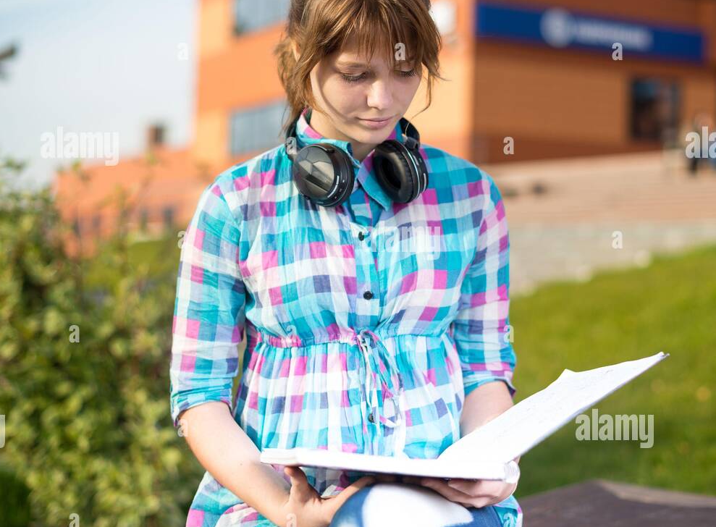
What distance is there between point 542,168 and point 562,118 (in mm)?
2974

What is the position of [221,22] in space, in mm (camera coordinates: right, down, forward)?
(-4580, -8116, 32318)

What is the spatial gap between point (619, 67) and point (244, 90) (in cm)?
1206

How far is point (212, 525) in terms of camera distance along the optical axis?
80.3 inches

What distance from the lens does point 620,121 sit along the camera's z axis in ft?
84.7

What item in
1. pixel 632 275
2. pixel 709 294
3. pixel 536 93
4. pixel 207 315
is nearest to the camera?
pixel 207 315

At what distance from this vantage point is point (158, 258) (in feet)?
15.5

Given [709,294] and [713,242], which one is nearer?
[709,294]

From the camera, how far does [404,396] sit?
6.53 ft

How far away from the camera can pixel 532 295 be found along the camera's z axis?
12071 mm

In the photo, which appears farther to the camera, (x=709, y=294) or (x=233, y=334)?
(x=709, y=294)

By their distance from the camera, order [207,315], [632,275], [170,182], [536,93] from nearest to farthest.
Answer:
[207,315] → [632,275] → [536,93] → [170,182]

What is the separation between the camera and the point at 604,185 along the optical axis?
64.8 ft

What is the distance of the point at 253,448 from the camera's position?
1907 millimetres

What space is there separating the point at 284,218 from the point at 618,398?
236 inches

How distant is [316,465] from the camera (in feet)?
4.95

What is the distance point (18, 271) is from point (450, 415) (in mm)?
2880

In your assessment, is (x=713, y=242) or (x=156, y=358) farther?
(x=713, y=242)

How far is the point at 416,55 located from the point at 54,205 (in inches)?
120

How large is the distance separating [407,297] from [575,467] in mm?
4527

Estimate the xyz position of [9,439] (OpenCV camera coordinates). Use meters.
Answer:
(-1.54, 0.78, 4.26)

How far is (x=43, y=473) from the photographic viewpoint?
4.25m

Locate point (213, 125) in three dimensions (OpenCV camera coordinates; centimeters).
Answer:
(-491, -471, 3269)
